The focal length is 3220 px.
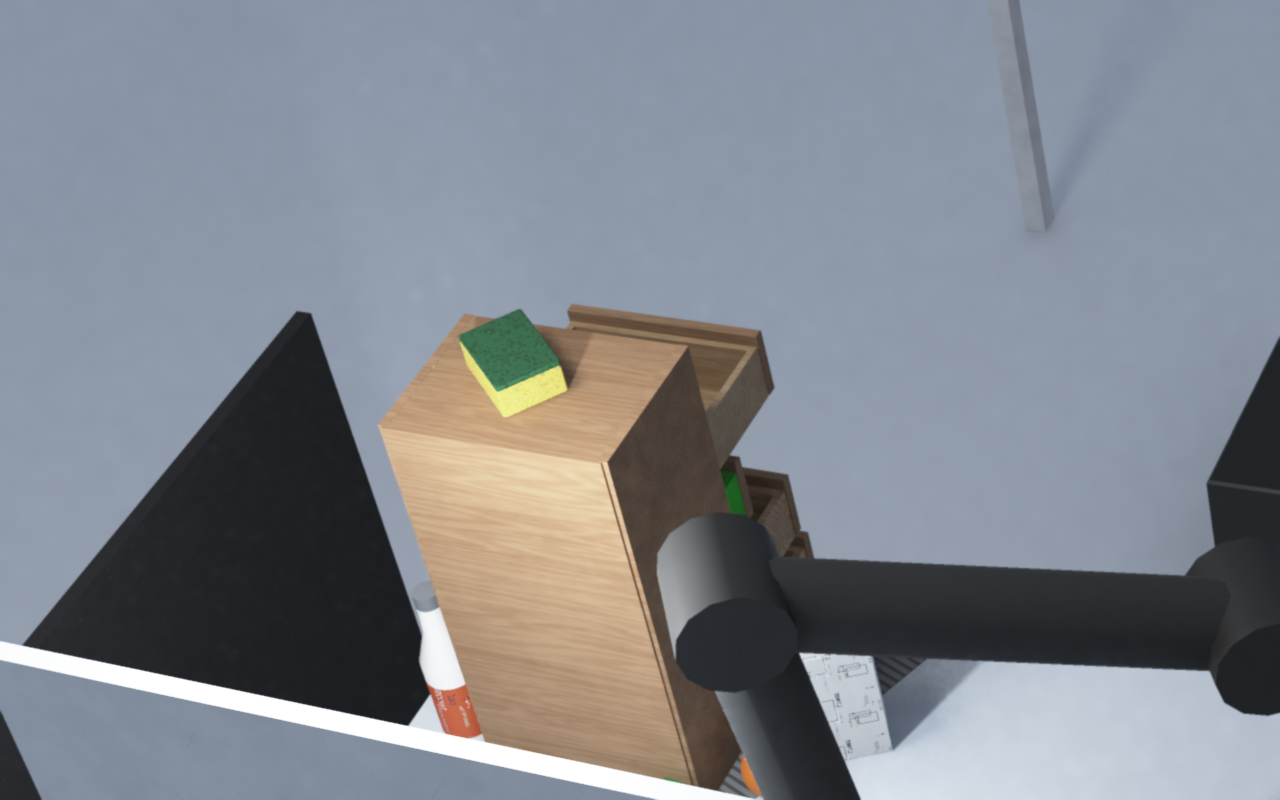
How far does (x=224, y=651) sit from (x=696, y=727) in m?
0.635

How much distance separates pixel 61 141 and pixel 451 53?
809mm

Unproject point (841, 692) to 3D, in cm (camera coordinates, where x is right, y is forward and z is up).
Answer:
(20.8, 332.2, -30.1)

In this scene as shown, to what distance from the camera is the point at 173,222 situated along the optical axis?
243.03 inches

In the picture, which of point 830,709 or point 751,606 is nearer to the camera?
point 751,606

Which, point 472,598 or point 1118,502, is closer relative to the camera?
point 472,598

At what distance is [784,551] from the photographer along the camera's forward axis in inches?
137.52

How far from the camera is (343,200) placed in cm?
610.8

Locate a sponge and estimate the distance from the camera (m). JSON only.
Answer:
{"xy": [513, 362], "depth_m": 3.162}

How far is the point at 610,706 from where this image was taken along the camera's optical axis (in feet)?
10.880

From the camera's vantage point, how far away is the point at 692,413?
3.216 metres

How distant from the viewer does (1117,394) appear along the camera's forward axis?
5.188m

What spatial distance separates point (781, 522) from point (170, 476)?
67.4 centimetres

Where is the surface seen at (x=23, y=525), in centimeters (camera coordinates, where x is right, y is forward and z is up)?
(-105.7, 552.8, -21.5)

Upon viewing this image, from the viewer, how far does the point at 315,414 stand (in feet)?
12.355

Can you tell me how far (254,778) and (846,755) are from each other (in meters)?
0.781

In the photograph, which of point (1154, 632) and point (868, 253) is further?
point (868, 253)

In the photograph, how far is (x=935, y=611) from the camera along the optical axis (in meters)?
2.746
